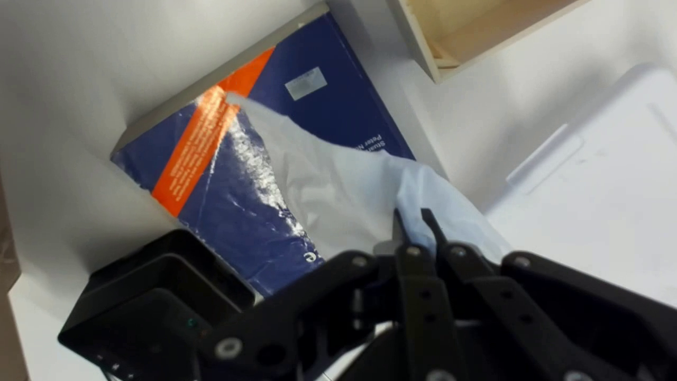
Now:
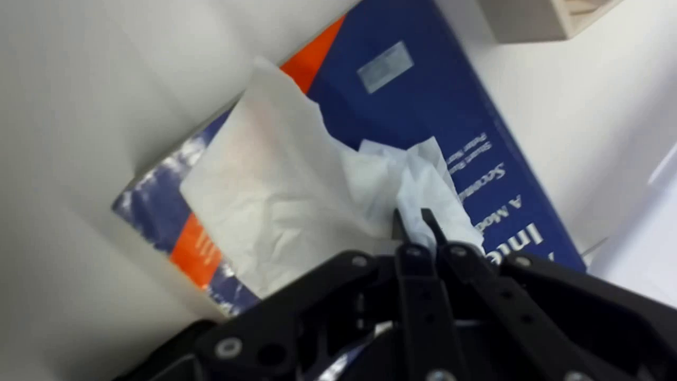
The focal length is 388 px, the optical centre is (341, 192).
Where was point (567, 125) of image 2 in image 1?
[464, 123]
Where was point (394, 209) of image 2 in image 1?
moved
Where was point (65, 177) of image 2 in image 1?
[76, 123]
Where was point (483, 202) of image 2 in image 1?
hidden
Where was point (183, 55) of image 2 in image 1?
[161, 44]
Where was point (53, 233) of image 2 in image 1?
[69, 160]
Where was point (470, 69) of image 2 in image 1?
[371, 89]
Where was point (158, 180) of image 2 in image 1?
[141, 145]
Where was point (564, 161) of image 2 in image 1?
[459, 149]
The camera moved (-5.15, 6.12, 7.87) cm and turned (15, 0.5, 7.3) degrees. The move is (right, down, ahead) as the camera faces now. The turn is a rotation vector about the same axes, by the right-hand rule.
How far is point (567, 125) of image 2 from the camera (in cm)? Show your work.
In image 1: (464, 123)
Lens distortion: small
Corrected for the turn = (464, 123) rotated by (-15, -0.5, -7.3) degrees = (455, 211)
Parallax in x = 455 - 567 = -112 px
Pixels from centre = 455 - 341 = 114 px
Depth = (focal length * move right - pixels from centre * move ahead) / parallax = (388 * (-5.15) - 114 * 7.87) / (-112) = (-1998.2 - 897.18) / (-112) = -2895.38 / (-112) = 25.9 cm
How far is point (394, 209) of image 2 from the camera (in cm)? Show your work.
In image 1: it moved, so can't triangulate
Depth ≈ 16.3 cm
